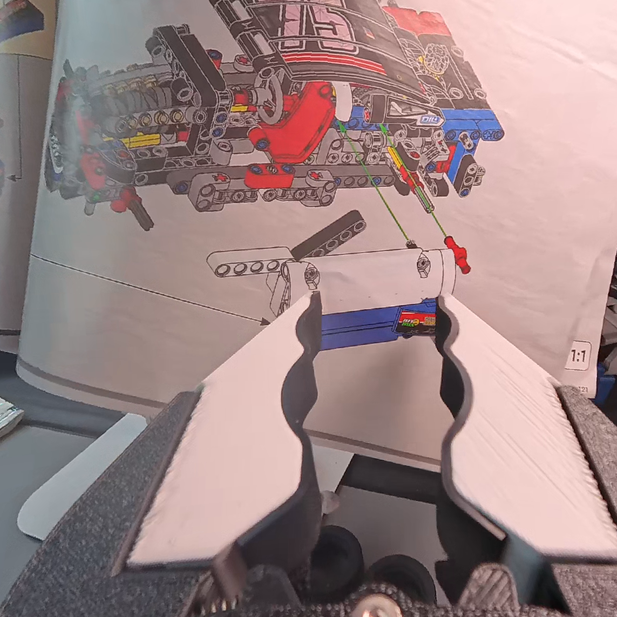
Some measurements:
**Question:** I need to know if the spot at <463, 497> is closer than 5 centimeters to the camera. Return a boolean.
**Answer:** False

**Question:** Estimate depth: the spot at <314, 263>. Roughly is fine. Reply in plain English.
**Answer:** It's about 16 centimeters away.

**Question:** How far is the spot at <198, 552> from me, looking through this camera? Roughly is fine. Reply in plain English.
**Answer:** Around 6 centimeters.

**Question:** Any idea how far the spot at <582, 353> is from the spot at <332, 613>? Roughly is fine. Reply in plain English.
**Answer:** About 16 centimeters apart.

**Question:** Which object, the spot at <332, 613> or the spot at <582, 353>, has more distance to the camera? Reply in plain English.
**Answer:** That would be the spot at <582, 353>.

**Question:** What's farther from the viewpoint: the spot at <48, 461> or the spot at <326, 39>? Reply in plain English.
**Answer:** The spot at <48, 461>, I'd say.

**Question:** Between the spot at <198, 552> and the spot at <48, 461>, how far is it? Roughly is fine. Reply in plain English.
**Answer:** Straight line: 41 centimeters.

